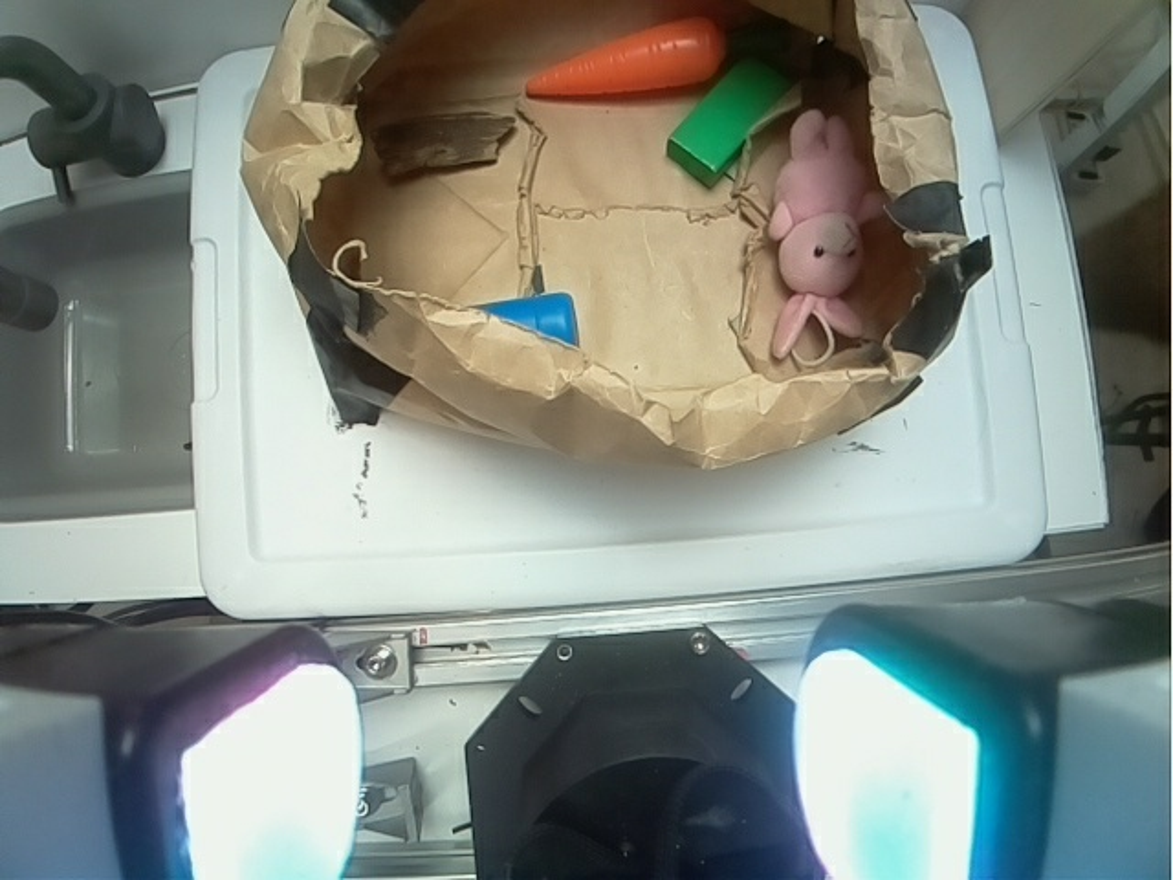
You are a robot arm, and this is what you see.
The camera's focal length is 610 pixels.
Query: What's the actual width across the wood chip in inches? Round it.
Result: 1
Query: Give me the range from the camera to the wood chip. (Unit: inches) Round it.
Result: 11
